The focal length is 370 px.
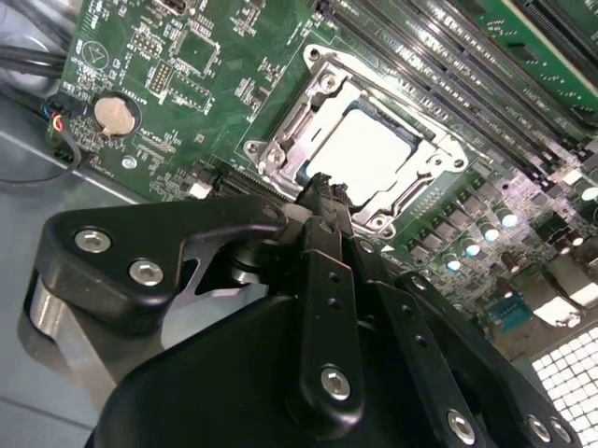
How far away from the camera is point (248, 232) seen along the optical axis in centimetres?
10.1

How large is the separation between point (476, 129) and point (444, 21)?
5.4cm

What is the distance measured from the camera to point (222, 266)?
107 millimetres

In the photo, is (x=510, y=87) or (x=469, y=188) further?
(x=469, y=188)

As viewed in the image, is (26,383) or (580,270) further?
(580,270)

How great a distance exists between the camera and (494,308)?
0.252 metres

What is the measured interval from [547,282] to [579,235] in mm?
32

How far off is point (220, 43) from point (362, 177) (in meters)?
0.094

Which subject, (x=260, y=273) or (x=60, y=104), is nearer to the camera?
(x=260, y=273)

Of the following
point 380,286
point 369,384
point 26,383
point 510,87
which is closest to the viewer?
point 369,384

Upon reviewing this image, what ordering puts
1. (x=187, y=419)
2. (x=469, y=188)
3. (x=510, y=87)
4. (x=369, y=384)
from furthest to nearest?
(x=469, y=188) > (x=510, y=87) > (x=369, y=384) > (x=187, y=419)

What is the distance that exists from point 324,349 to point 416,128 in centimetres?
14.5

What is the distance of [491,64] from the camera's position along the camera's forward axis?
16.5cm

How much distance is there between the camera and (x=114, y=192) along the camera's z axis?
0.680 ft

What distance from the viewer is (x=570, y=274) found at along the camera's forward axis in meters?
0.213

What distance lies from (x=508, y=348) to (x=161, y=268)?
250mm

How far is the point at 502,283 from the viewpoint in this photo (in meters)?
0.235

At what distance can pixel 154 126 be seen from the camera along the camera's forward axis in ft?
0.629

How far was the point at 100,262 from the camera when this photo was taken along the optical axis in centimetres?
6.7

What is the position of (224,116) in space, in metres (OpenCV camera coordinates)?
(-0.037, -0.054, 0.187)

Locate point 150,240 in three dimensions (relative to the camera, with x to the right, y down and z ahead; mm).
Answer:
(-31, 4, 78)

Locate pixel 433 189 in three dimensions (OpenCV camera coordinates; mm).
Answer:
(75, -18, 204)

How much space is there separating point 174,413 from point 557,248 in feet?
0.757
